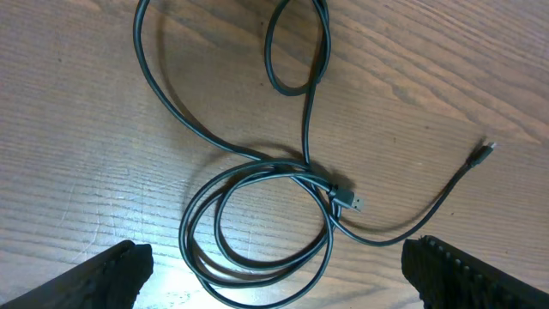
**Question:** you're the gripper. is the small plug at (481, 154) less than 52 centimetres from your fingertips?
**Answer:** yes

